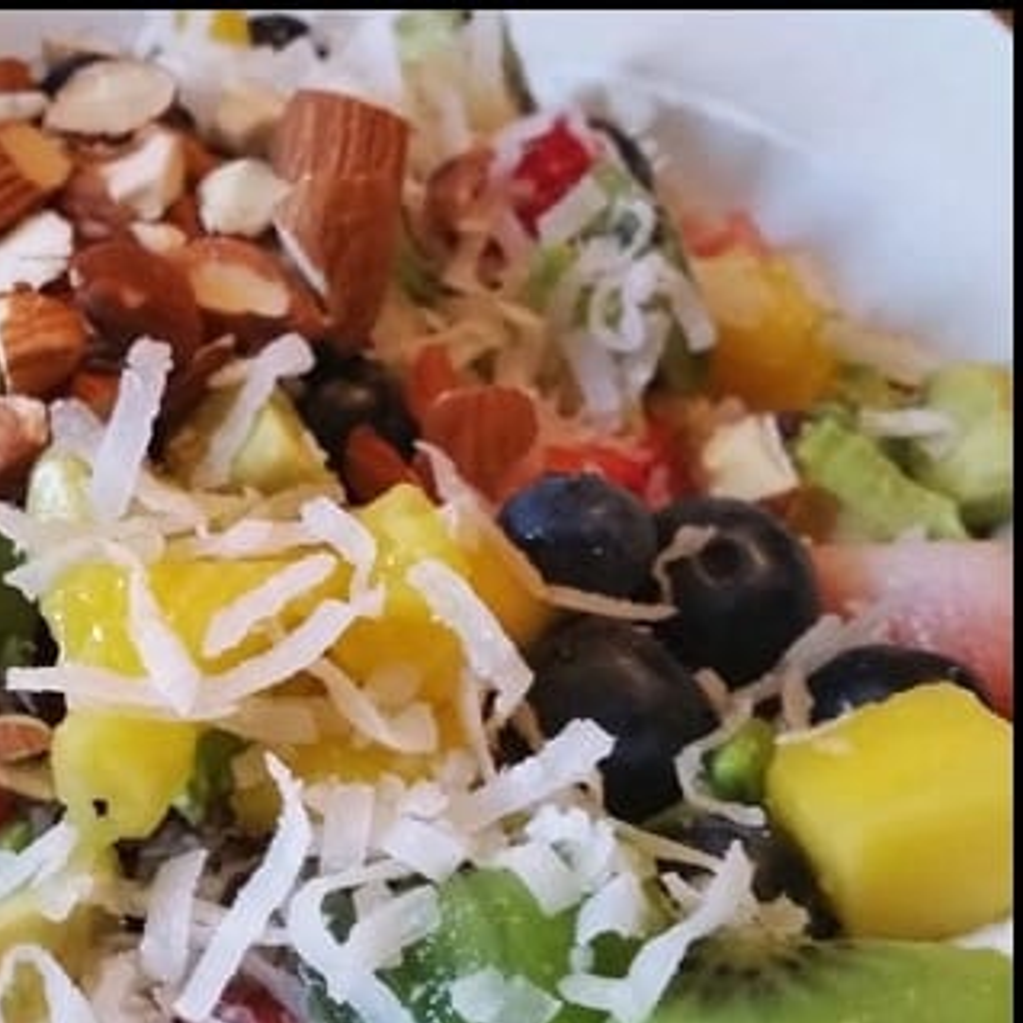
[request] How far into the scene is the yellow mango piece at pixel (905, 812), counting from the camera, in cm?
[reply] 23.2 centimeters
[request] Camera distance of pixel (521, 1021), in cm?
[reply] 22.4 centimeters
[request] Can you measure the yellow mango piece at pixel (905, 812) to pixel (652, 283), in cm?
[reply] 6.5 centimeters
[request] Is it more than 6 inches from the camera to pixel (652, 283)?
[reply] yep
